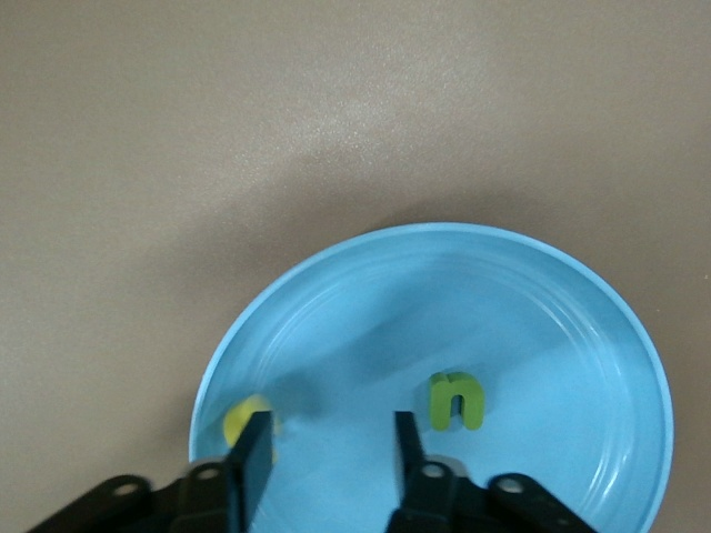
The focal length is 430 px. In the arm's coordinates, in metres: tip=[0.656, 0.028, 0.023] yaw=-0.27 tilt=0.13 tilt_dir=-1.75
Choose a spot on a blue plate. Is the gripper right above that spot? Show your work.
Blue plate: pixel (344, 341)
Spot straight below the gripper: (334, 402)
Gap right in the picture ~ 0.005 m
Gap up in the picture ~ 0.027 m
Picture right, in the arm's axes = (cos(yaw), sin(yaw)) = (cos(-0.27), sin(-0.27)) = (0.964, -0.267)
Picture up, in the arm's axes = (-sin(yaw), cos(yaw)) = (0.267, 0.964)
Move = gap right * picture right + gap up * picture up = 0.005 * (0.964, -0.267) + 0.027 * (0.267, 0.964) = (0.012, 0.025) m
New position = tip + move = (0.656, 0.028) + (0.012, 0.025) = (0.668, 0.053) m
Distance to move = sqrt(0.012**2 + 0.025**2) = 0.028 m
Lined up (within 0.02 m)? 0.028 >= 0.02, so no
